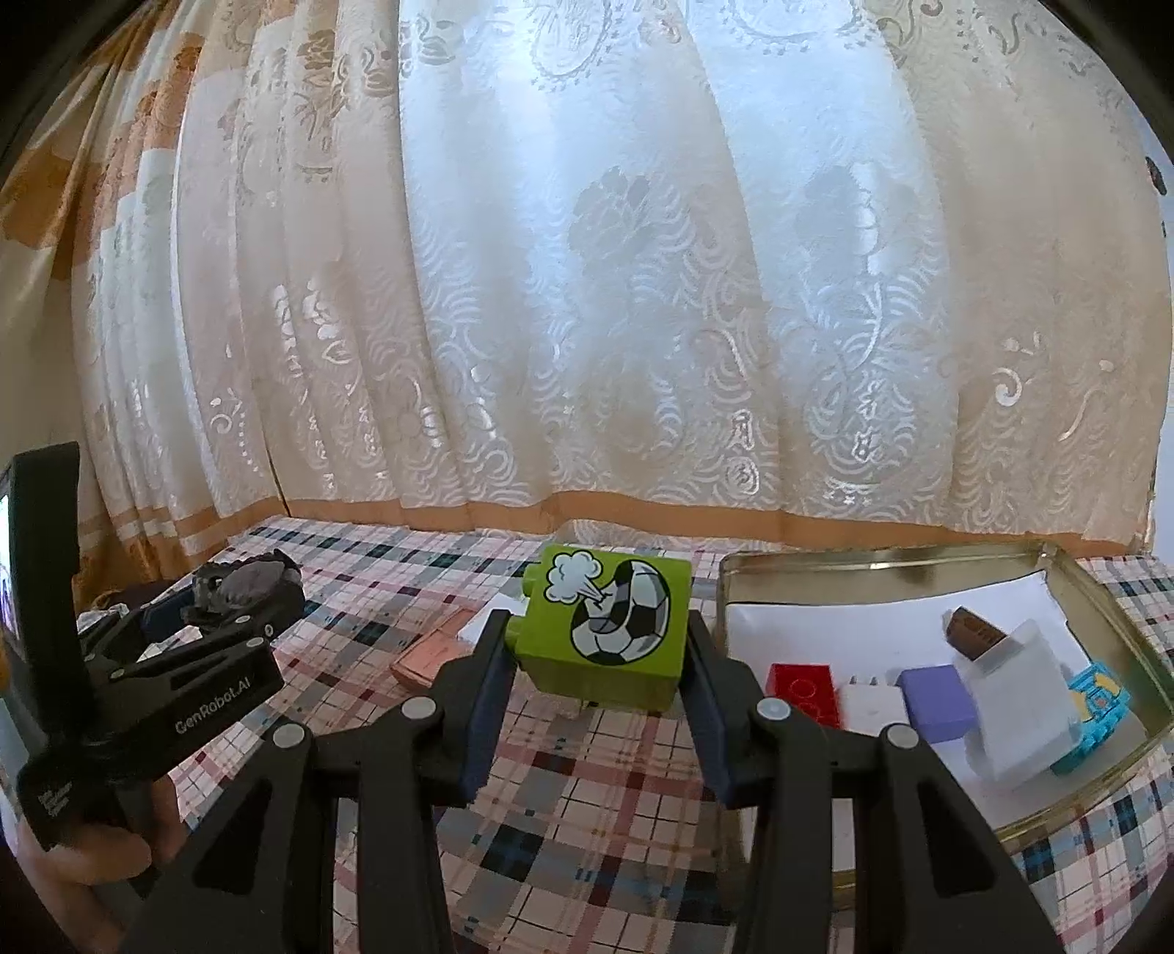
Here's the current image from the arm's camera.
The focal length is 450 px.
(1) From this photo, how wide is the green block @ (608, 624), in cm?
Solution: approx. 3.8 cm
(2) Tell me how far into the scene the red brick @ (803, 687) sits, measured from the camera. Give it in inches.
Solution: approx. 7.3 in
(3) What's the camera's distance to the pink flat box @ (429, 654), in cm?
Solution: approx. 25.0 cm
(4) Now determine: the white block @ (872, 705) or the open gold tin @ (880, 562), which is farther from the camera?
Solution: the open gold tin
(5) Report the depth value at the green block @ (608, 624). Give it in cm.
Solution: approx. 10.0 cm
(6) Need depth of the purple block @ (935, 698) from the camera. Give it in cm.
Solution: approx. 16.0 cm
